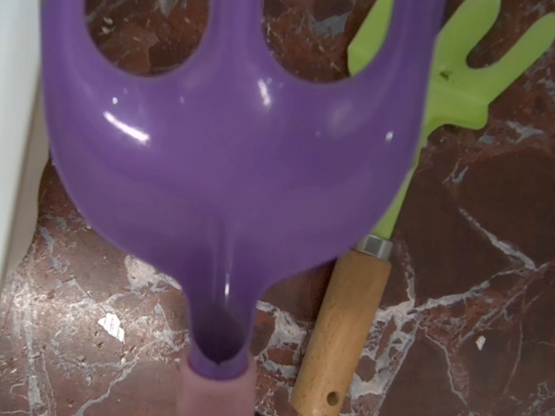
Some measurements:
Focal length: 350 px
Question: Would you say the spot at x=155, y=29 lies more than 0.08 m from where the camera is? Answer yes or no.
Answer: yes

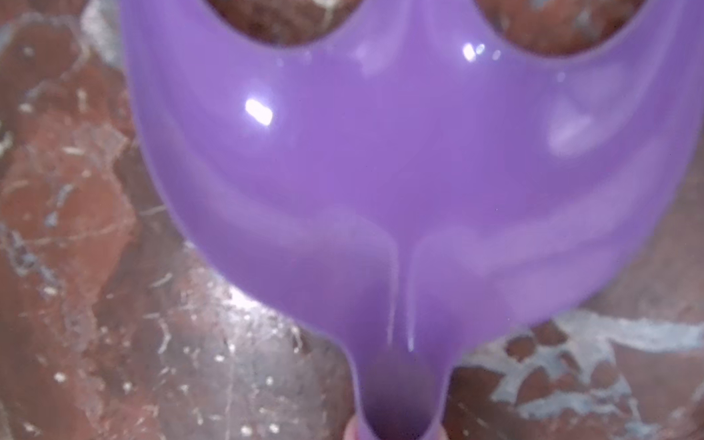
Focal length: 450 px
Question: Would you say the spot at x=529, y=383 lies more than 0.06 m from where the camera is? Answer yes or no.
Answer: yes

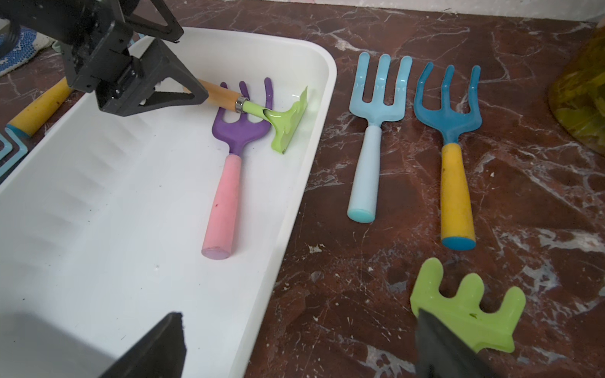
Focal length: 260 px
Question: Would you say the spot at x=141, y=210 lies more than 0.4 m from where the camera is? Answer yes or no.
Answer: no

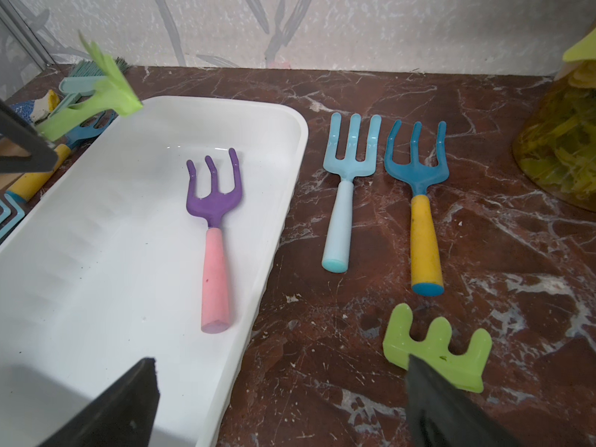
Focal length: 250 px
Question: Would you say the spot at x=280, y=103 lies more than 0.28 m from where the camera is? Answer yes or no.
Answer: yes

